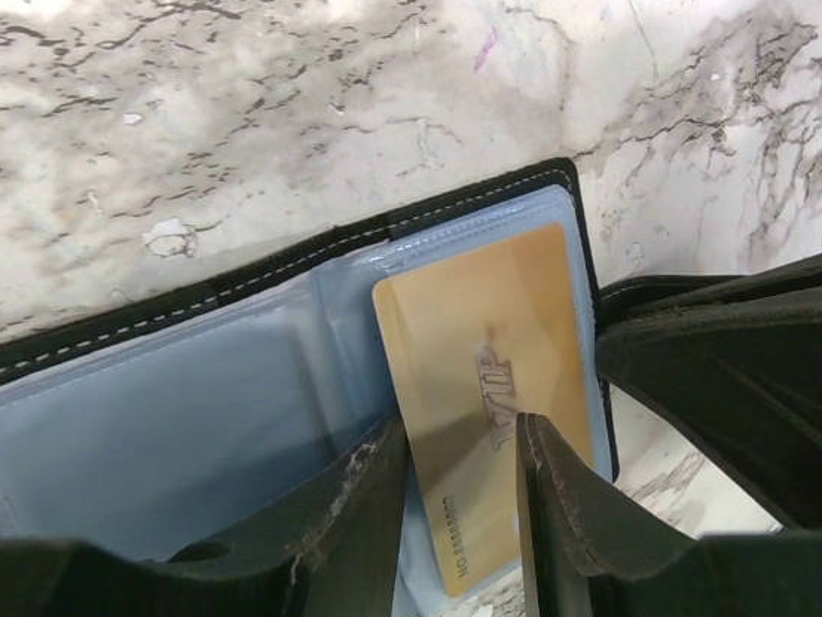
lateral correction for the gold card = 0.002 m right
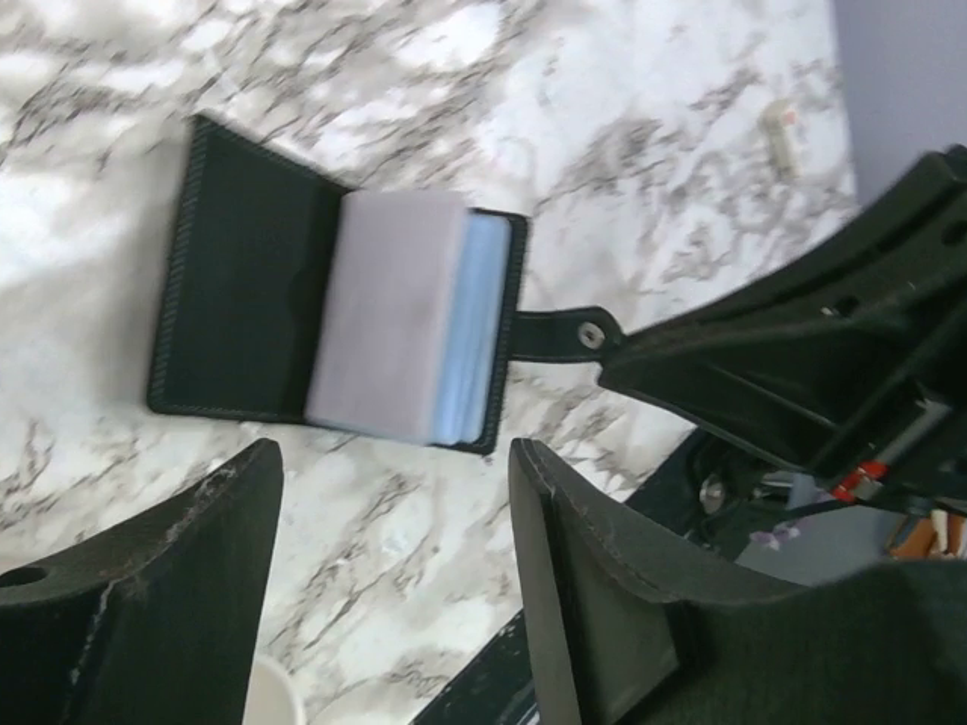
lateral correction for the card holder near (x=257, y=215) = 0.057 m left
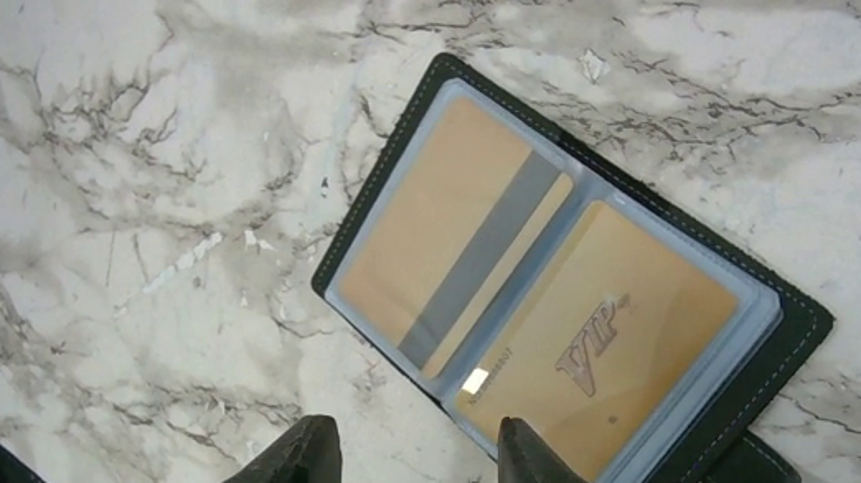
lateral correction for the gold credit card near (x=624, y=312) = 0.062 m right
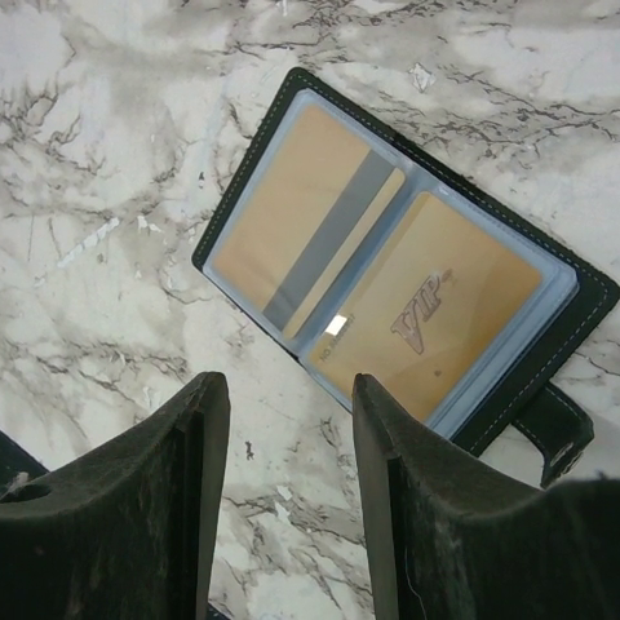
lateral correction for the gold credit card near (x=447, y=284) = 0.057 m right
